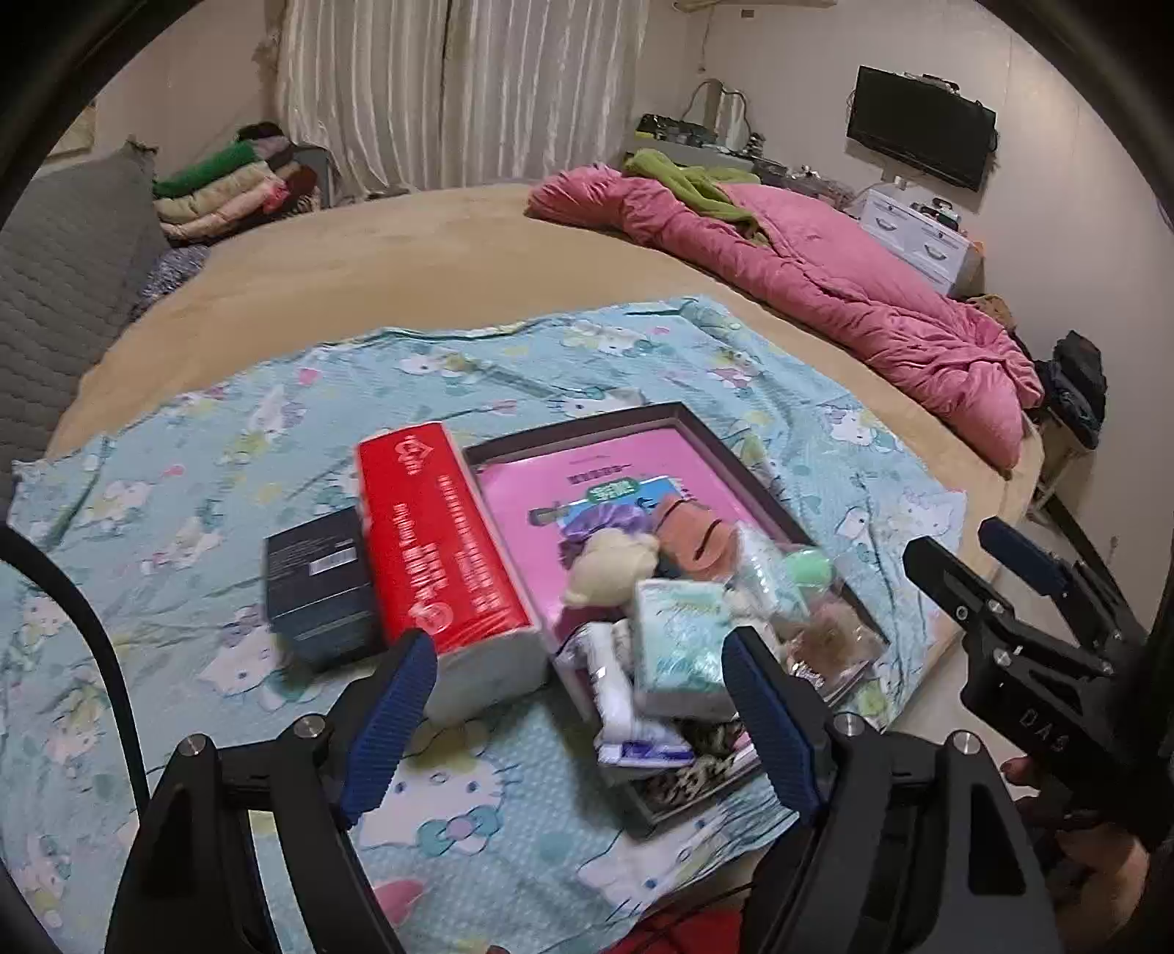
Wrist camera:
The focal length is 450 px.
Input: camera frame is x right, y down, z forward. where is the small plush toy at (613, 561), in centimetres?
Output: (1.9, 2.9, 27.2)
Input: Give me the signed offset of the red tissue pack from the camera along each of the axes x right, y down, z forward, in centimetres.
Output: (-7.0, 3.3, 22.2)
